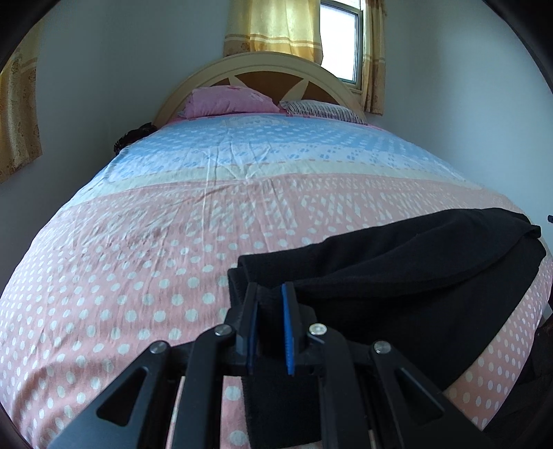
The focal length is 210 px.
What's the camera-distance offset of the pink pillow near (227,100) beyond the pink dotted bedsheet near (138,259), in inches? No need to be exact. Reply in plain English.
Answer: Taking the pink dotted bedsheet near (138,259) as the reference, the pink pillow near (227,100) is farther away by 36 inches.
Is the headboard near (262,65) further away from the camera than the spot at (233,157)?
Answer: yes
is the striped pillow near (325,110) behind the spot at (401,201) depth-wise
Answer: yes
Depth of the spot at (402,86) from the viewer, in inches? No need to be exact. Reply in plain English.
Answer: Along the camera's viewing axis, the spot at (402,86) is 59 inches out.
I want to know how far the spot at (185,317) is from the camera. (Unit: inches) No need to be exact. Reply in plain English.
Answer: The spot at (185,317) lies at roughly 5 inches from the camera.
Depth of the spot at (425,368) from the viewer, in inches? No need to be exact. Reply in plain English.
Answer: The camera's distance to the spot at (425,368) comes out to 3 inches.
